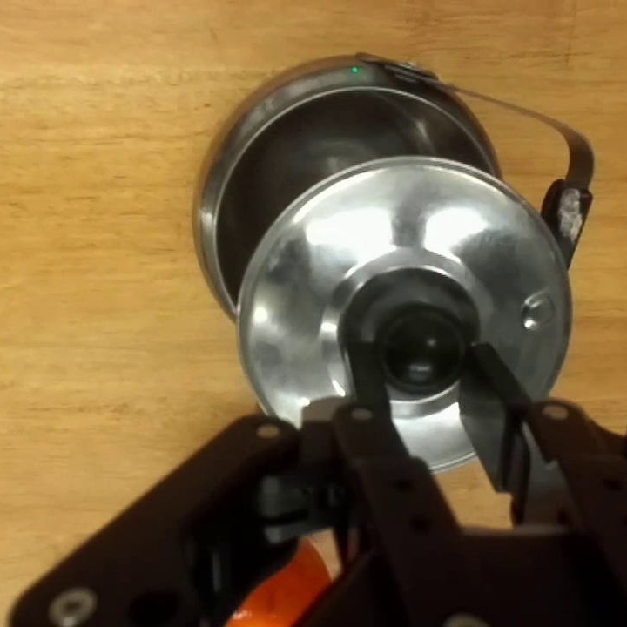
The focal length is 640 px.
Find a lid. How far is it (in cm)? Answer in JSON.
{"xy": [410, 232], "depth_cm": 17.2}
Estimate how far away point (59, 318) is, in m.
0.29
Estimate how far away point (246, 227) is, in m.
0.21
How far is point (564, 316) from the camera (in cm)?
18.2
